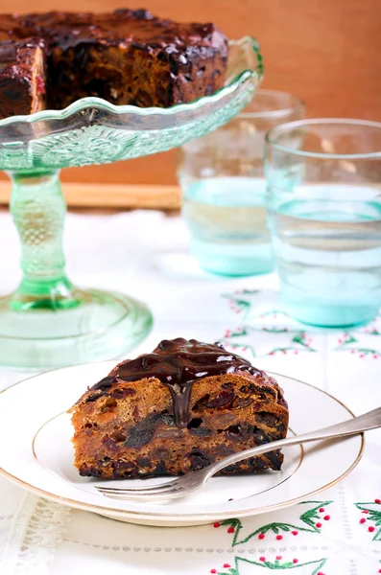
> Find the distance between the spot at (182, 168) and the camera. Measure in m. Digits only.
0.966
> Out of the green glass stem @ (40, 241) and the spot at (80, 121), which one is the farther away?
green glass stem @ (40, 241)
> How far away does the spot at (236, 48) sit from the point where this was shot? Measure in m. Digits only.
0.940
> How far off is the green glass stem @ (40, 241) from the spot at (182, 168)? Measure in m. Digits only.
0.146
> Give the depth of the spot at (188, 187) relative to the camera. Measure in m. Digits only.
0.962
